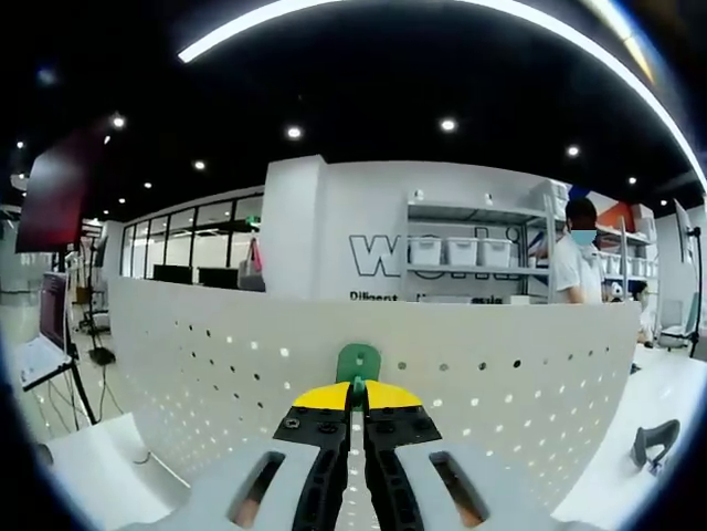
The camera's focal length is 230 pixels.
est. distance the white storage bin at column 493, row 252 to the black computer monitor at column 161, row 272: 3430 mm
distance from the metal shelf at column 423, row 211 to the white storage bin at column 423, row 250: 398 mm
